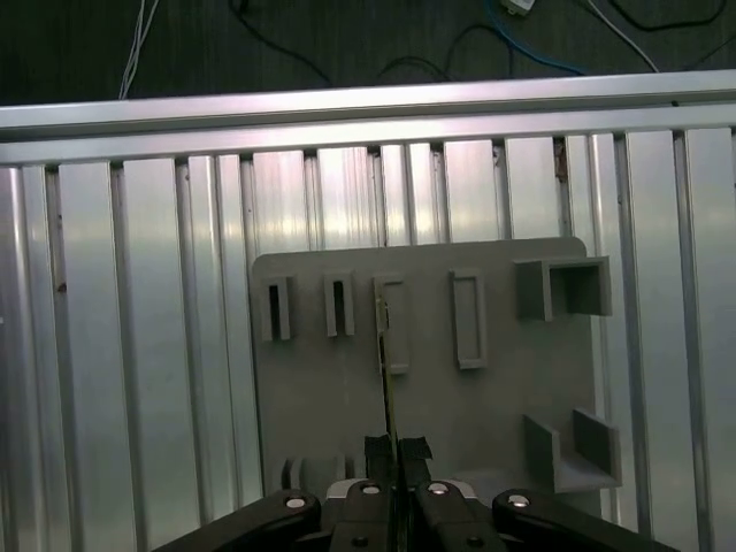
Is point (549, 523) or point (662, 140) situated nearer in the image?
point (549, 523)

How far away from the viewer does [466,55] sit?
1.15 metres

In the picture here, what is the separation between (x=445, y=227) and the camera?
287 mm

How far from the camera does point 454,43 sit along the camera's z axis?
1.15 meters

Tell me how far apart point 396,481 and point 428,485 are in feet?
0.05

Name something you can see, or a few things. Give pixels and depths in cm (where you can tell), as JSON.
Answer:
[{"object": "ram", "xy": [385, 355]}, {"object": "grey fixture plate", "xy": [496, 403], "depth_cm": 28.0}]

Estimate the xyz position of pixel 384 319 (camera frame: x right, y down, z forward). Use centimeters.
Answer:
(1.1, 2.1, 26.6)

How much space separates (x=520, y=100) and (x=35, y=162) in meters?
0.30

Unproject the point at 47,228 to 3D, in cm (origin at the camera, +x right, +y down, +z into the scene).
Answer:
(-19.7, -3.4, 27.8)

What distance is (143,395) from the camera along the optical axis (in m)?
0.28

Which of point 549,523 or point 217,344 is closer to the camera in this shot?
point 549,523

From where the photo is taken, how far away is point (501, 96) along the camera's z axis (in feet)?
0.94

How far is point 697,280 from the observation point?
29.3cm

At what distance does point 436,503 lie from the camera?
0.10 metres

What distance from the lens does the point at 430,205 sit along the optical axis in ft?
0.94

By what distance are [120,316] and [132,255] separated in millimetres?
38

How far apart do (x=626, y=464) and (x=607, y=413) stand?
0.04 meters
